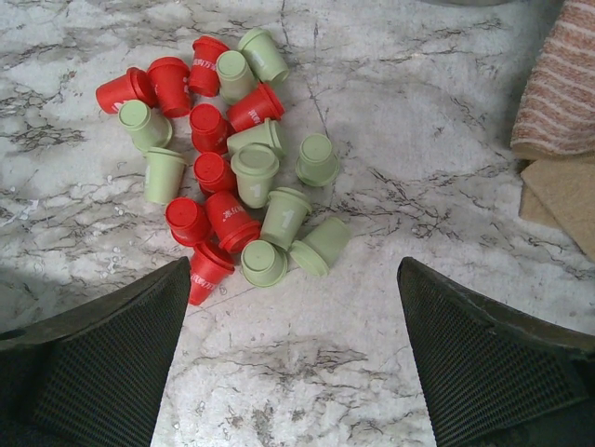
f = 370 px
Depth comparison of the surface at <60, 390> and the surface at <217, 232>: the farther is the surface at <217, 232>.
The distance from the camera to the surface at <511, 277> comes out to 12 inches.
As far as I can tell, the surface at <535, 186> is 12 inches from the camera.
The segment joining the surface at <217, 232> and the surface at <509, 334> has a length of 9 inches.
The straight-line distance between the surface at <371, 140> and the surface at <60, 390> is 12 inches.
